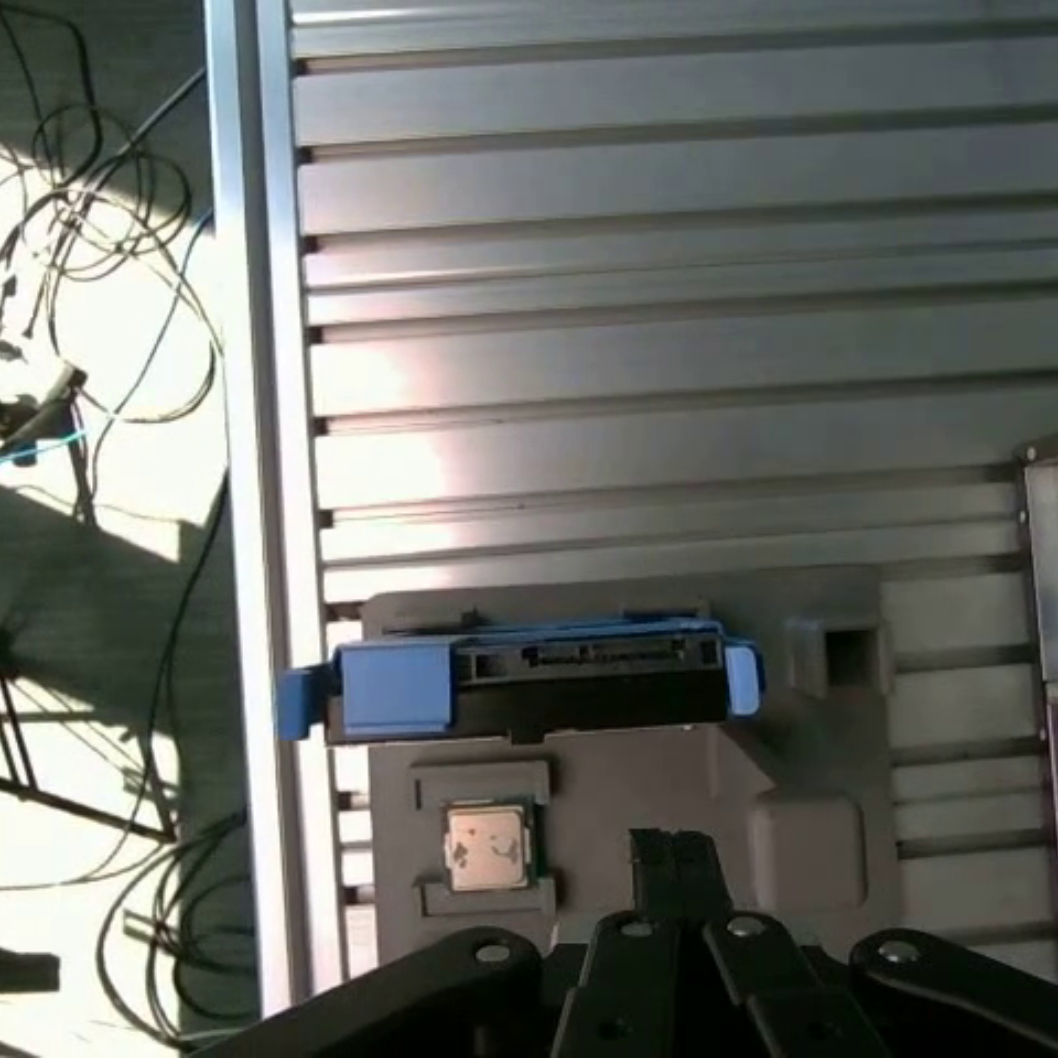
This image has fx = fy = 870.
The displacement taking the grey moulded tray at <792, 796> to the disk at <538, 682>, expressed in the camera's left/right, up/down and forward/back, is 6.6 centimeters to the left, 3.3 centimeters up and 1.5 centimeters back.
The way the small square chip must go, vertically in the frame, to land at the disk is up.
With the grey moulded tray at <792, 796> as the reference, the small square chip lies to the left in the picture.
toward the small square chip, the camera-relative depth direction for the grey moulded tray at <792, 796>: farther
